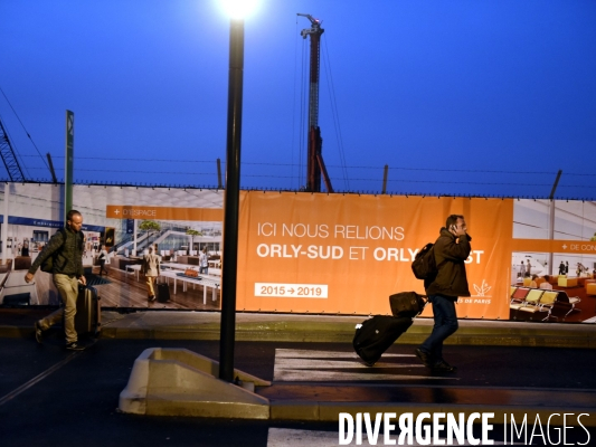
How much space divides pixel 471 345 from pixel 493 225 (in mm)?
2623

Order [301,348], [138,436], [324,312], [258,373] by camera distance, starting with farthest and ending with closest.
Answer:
1. [324,312]
2. [301,348]
3. [258,373]
4. [138,436]

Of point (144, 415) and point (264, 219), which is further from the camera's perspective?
point (264, 219)

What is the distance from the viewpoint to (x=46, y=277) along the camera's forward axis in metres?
13.3

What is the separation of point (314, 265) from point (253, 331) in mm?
1967

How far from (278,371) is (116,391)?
223 centimetres

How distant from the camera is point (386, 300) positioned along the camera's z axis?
13290mm

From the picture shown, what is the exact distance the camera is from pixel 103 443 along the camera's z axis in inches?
237

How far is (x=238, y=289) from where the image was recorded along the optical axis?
13260 mm

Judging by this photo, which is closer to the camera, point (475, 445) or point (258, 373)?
point (475, 445)

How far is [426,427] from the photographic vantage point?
680cm

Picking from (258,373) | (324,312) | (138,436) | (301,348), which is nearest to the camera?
(138,436)

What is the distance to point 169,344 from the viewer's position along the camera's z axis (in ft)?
36.1

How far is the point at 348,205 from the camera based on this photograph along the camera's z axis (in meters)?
13.4

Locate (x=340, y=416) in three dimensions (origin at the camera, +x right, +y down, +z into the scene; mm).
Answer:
(401, 1820, 6885)

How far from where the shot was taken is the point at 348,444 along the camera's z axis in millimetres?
6206

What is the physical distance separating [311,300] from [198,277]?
2.09m

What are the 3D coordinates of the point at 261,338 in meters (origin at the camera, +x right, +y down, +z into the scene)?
(-0.60, 1.86, 11.84)

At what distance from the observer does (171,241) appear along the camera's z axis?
13.3m

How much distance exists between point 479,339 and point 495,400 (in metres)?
4.63

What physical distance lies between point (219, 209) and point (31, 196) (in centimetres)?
343

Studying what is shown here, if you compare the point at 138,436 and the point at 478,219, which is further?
the point at 478,219

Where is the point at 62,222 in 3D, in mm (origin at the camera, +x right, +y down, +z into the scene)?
(-4326, -10, 13352)
